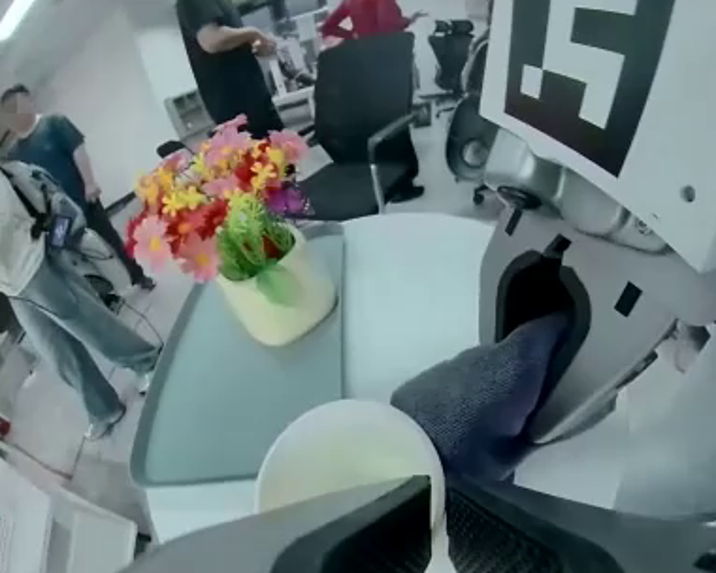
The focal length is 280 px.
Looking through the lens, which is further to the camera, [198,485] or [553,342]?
[198,485]

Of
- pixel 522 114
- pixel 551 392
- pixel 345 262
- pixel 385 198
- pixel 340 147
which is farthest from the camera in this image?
pixel 340 147

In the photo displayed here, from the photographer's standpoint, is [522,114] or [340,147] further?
[340,147]

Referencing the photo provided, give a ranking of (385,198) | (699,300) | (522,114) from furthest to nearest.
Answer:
(385,198) → (522,114) → (699,300)

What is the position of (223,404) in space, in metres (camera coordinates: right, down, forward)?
(-0.135, 0.107, 0.260)

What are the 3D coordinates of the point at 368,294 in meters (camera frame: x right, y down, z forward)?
(0.011, 0.009, 0.309)

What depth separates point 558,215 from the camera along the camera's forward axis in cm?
9.0

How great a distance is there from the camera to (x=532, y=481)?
0.131 metres

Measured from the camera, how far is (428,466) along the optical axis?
0.338 ft

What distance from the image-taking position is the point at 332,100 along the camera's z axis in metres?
1.175

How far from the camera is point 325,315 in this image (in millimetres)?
289

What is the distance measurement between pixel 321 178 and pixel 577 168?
4.195 ft

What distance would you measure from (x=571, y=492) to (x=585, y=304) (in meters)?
0.138

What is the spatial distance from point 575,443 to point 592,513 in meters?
0.134

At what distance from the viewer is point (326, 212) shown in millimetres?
996

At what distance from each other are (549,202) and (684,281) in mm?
49

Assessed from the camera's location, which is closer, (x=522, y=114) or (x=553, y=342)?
(x=522, y=114)

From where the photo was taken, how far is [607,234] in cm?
6.2

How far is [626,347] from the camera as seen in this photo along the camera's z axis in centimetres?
6.4

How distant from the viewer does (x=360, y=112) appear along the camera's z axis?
44.20 inches

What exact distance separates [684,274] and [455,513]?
0.373 ft

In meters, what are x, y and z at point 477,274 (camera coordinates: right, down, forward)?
(0.126, -0.016, 0.288)

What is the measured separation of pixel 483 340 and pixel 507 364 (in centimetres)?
5.1
